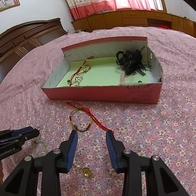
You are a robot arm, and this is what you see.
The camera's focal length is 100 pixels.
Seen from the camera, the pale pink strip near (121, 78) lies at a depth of 23.6 cm.
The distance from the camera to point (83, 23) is 179.2 cm.
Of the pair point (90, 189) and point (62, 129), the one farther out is point (62, 129).
